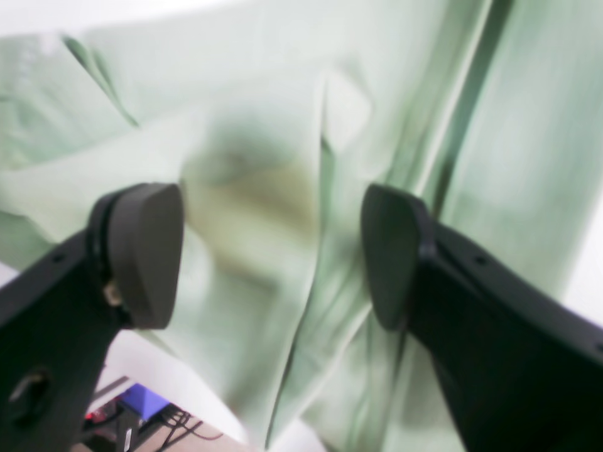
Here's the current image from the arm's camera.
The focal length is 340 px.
Say whether point (490, 56) is located less than 20 cm from the camera that shot this. Yes or no?
yes
how far away is point (572, 30) from the camera in this shot
A rough figure will do.
approx. 12 cm
What distance separates point (385, 22) from the camera? A rough figure will do.
approx. 13 cm
